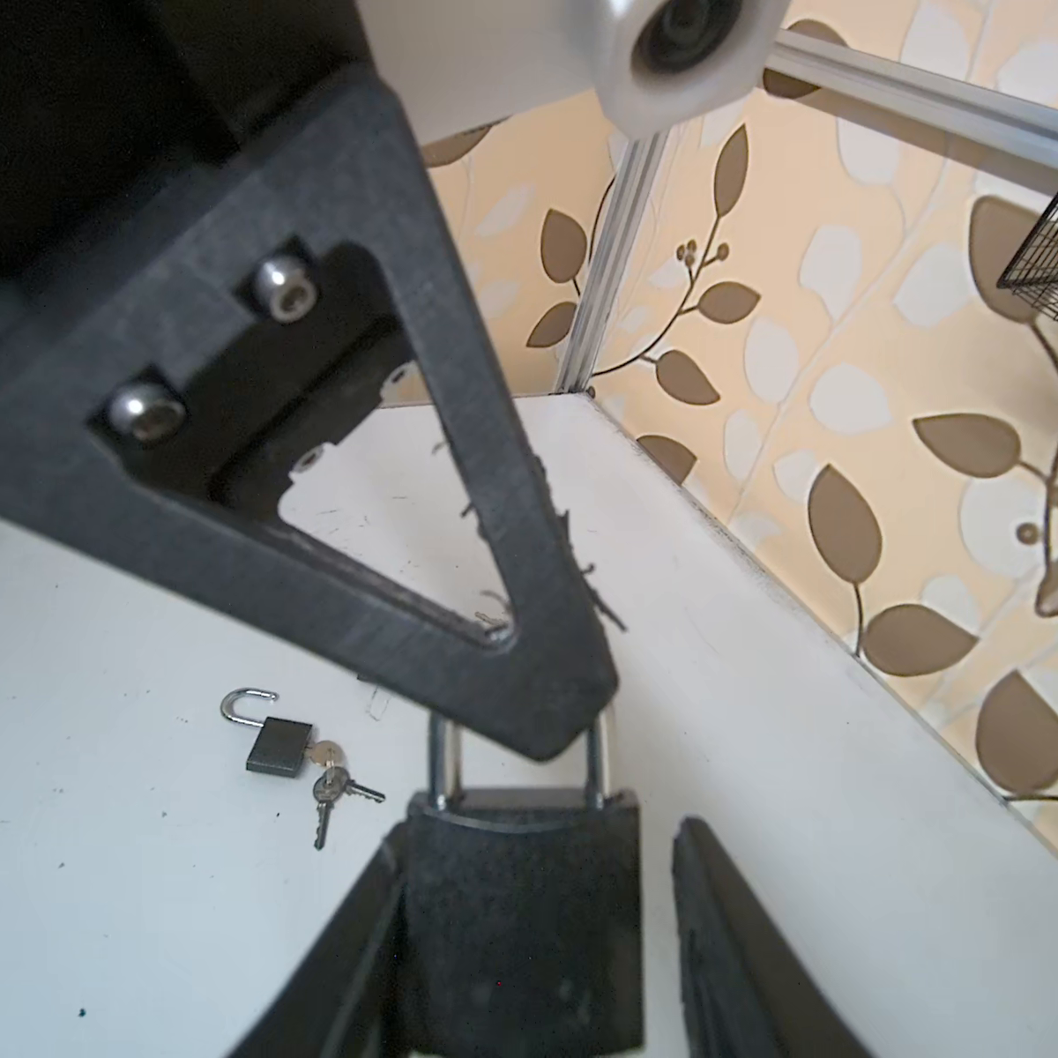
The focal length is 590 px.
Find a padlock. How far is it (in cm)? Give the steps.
Position in the image: (522, 942)
Edge pixels: (406, 886), (639, 886)
Apparent size = 639 − 406 = 233 px
True size ≈ 3.0 cm
Depth = focal length × true size ÷ apparent size = 590 × 3.0 ÷ 233 = 7.6 cm
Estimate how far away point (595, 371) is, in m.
0.883
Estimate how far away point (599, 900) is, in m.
0.076
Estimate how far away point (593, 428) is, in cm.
80.1
